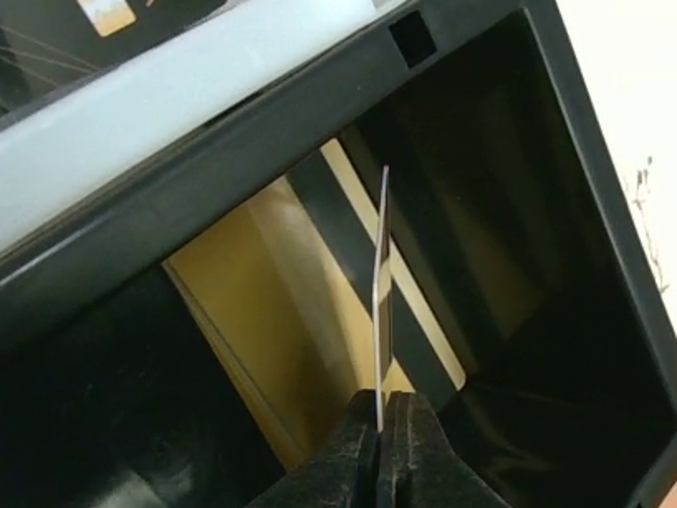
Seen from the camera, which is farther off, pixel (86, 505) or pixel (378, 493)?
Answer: Pixel (86, 505).
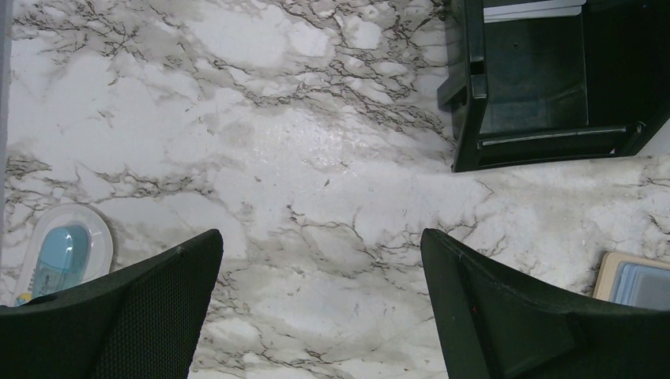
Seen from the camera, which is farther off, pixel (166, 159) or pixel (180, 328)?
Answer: Pixel (166, 159).
